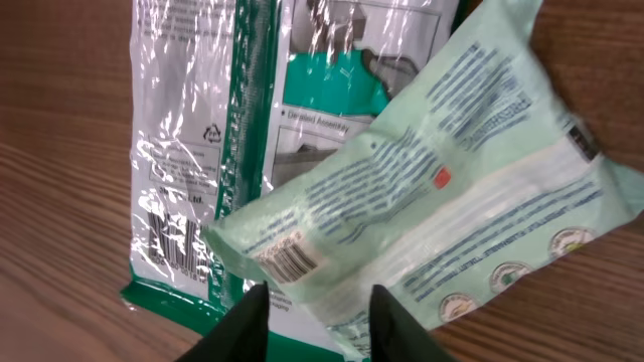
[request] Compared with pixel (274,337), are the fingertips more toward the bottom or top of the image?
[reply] top
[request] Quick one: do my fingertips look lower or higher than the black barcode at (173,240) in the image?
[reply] lower
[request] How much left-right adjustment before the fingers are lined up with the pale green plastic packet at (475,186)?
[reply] right by 4.9 centimetres
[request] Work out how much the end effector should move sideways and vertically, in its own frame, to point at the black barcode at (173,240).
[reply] left by 7.3 centimetres, down by 2.4 centimetres
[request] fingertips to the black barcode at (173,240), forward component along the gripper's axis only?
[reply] 6.3 centimetres
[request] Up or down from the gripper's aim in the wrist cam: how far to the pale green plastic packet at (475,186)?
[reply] up by 2.7 centimetres
